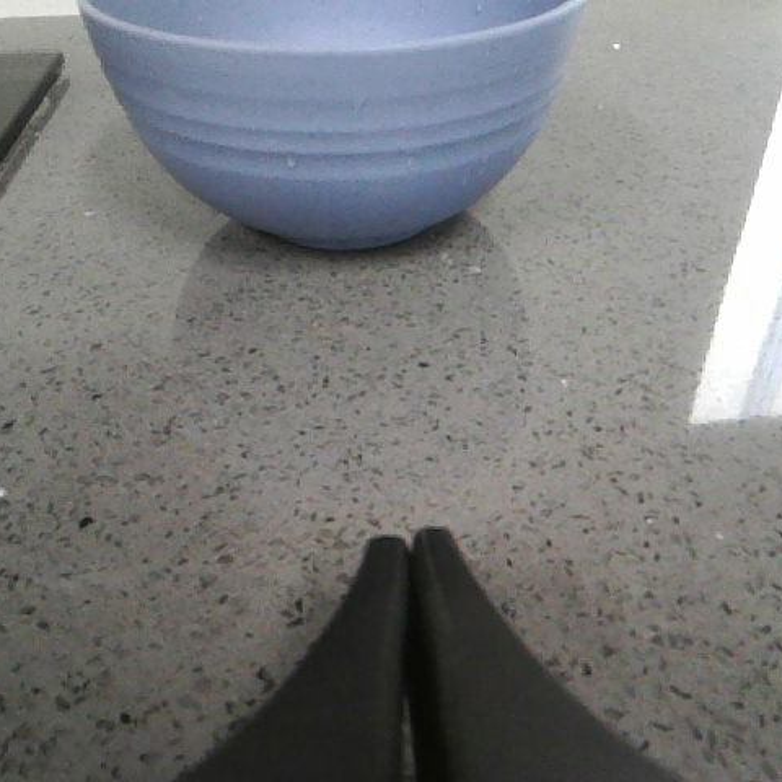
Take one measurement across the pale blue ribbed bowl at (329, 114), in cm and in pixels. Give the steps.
True span ≈ 11.7 cm
Edges: (132, 125), (540, 125)
Span in the image = 540 − 132 = 408 px
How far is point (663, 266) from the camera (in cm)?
25.4
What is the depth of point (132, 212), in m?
0.283
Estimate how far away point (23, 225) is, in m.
0.274
